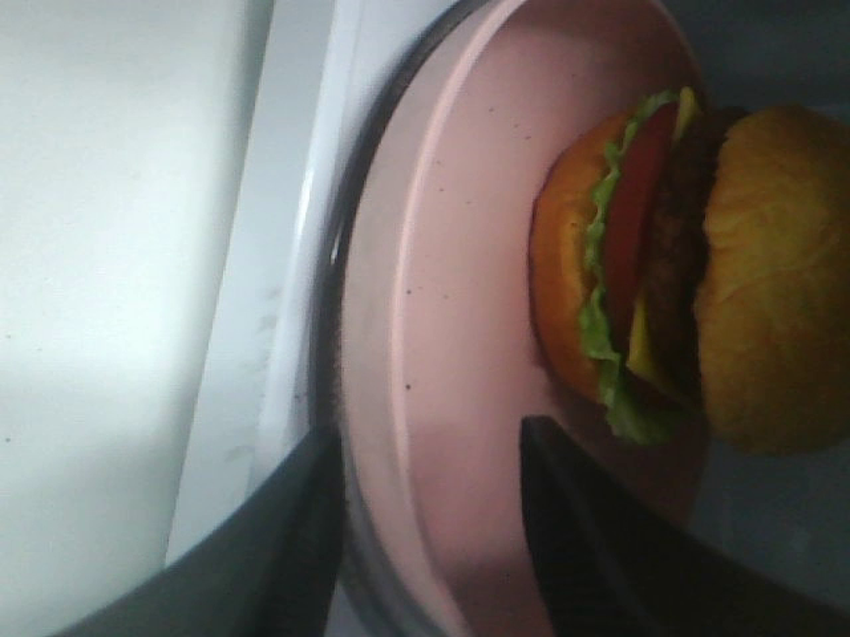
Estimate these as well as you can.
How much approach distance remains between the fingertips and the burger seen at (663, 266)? Approx. 7.2 cm.
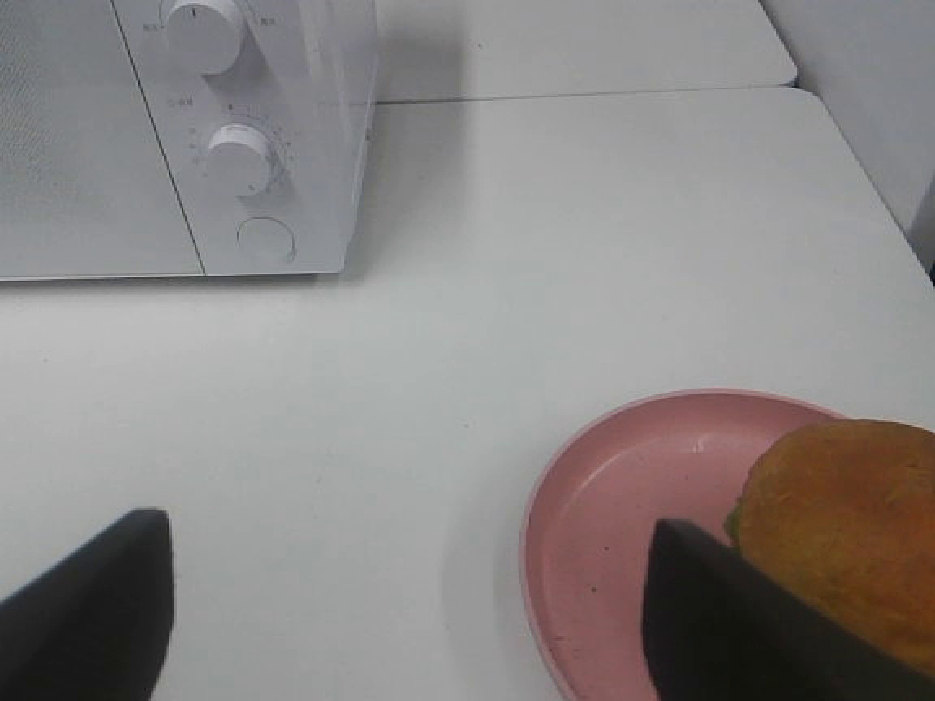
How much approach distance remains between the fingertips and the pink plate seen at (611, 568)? Approx. 20.2 cm.
